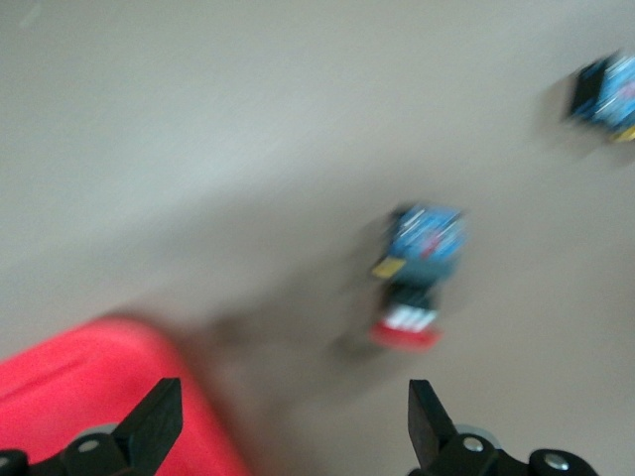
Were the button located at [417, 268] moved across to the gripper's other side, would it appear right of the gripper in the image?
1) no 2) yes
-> 1
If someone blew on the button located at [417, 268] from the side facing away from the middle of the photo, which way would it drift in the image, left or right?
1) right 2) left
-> 2
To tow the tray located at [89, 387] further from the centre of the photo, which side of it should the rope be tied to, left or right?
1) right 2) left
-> 2
